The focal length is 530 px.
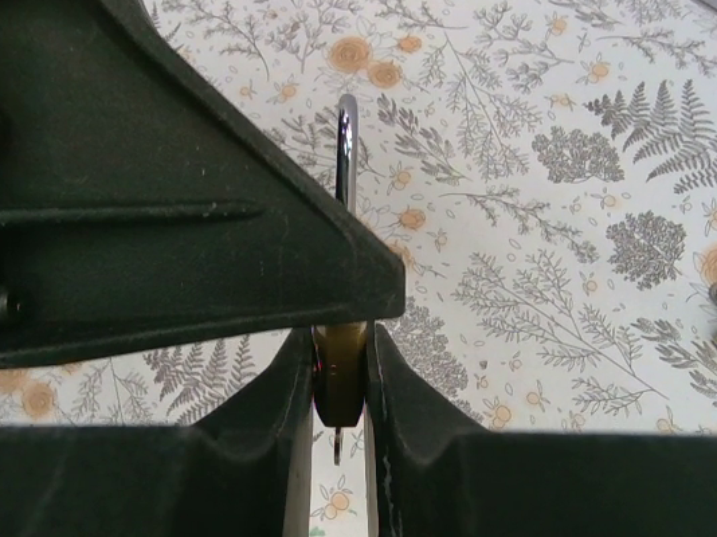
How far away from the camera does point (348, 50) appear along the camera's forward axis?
0.487 meters

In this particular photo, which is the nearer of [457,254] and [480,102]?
[457,254]

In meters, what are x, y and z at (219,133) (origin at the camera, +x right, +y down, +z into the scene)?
(-0.025, -0.024, 0.094)

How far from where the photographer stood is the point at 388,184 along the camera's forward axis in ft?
1.451

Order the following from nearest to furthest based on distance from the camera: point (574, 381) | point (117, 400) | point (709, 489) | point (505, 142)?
point (709, 489), point (574, 381), point (117, 400), point (505, 142)

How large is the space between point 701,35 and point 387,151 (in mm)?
286

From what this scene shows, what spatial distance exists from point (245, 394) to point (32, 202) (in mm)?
49

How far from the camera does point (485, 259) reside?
41.4 cm

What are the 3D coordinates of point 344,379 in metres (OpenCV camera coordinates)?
(-0.003, 0.025, 0.117)

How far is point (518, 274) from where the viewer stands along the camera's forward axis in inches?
16.06

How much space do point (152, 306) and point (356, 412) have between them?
0.051 metres

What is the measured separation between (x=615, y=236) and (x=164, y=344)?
0.393 m

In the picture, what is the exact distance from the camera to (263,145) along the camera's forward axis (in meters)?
0.095

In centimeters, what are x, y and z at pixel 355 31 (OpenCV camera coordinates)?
(-0.3, -22.2, 49.3)

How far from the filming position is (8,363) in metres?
0.081

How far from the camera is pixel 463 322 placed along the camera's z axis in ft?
1.317

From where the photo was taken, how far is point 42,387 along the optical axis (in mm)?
423

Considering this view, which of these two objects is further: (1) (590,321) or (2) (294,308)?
(1) (590,321)

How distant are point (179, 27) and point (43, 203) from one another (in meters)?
0.505

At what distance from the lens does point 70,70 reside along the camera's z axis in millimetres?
86

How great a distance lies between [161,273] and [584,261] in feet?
1.225

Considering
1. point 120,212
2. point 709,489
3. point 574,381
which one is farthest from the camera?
point 574,381

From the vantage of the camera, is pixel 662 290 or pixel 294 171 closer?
pixel 294 171
